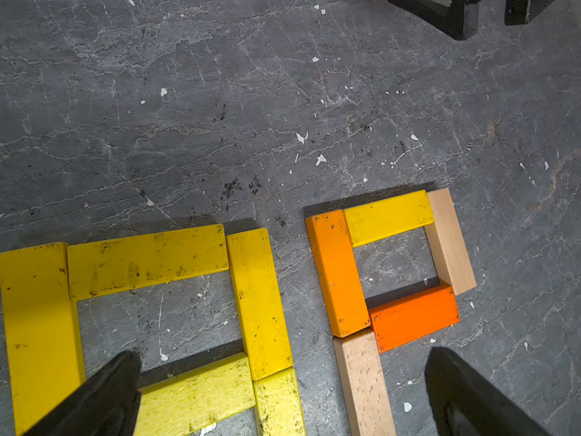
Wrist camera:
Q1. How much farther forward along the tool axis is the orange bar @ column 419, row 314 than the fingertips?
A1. 12.2 centimetres.

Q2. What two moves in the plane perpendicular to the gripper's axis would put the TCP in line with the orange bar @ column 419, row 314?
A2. Right by 11.2 centimetres, then down by 10.2 centimetres.

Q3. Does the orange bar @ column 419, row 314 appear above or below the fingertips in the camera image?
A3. Above.

